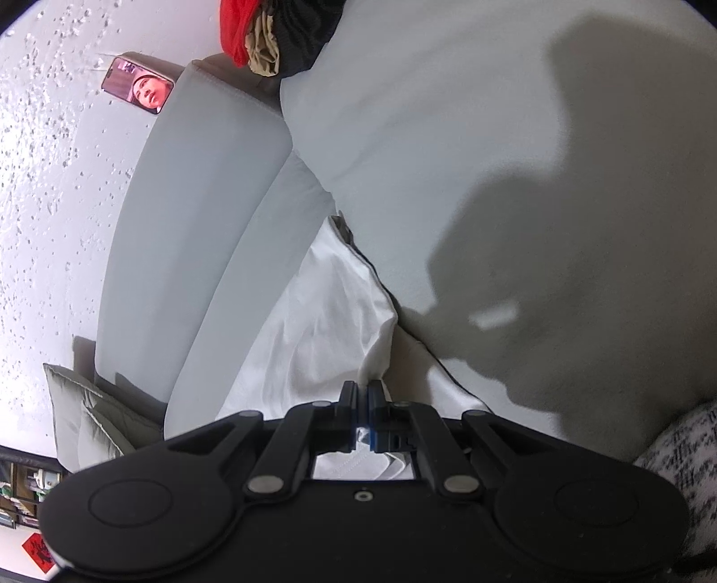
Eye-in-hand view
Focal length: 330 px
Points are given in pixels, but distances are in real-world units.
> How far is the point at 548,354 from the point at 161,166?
60 cm
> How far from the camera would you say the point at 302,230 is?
36 cm
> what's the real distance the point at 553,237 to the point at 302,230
30 cm
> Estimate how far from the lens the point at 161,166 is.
46 cm
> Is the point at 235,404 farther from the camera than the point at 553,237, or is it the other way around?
the point at 235,404
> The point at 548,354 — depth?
11 cm
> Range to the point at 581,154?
9 cm
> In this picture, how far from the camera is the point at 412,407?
10 cm
